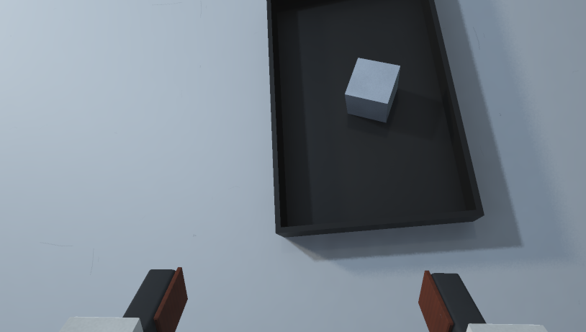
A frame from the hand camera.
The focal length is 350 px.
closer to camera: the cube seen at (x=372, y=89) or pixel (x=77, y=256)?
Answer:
cube seen at (x=372, y=89)
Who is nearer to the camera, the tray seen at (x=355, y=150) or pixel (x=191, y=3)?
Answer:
tray seen at (x=355, y=150)
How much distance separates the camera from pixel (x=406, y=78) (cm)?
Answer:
26.5
